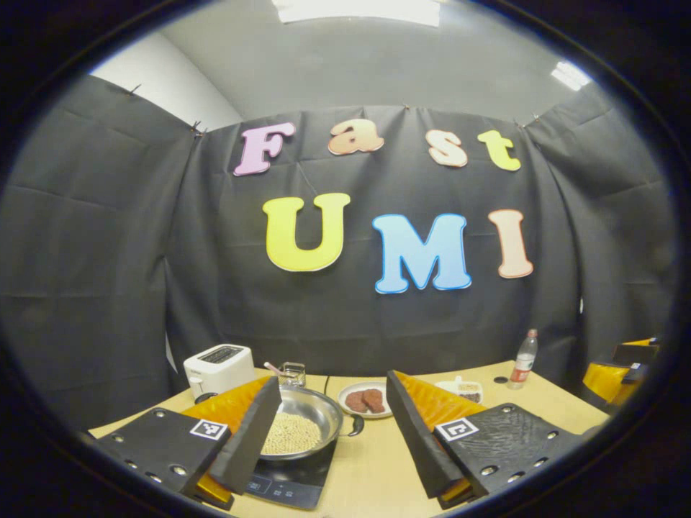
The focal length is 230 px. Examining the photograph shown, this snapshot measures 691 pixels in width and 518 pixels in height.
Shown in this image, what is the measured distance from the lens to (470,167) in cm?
87.1

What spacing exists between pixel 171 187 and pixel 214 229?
430 millimetres

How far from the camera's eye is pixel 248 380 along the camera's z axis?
610 mm

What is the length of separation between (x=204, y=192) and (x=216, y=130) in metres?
0.556

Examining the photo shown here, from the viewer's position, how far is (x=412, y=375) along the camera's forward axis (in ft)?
2.562

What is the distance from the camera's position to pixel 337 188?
35.71 inches

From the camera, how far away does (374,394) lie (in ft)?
1.965

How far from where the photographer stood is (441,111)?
943mm

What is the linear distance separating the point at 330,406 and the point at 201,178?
1.273m

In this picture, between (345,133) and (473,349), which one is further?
(345,133)

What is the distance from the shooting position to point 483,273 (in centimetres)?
80.1

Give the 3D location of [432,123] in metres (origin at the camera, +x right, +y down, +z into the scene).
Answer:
(0.460, -0.797, 0.932)

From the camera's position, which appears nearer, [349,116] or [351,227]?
[351,227]

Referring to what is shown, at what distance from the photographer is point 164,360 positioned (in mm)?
712

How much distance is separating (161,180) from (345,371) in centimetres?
137.1

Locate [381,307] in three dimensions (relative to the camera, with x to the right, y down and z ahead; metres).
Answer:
(0.134, 0.204, 0.831)

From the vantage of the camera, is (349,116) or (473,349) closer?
(473,349)
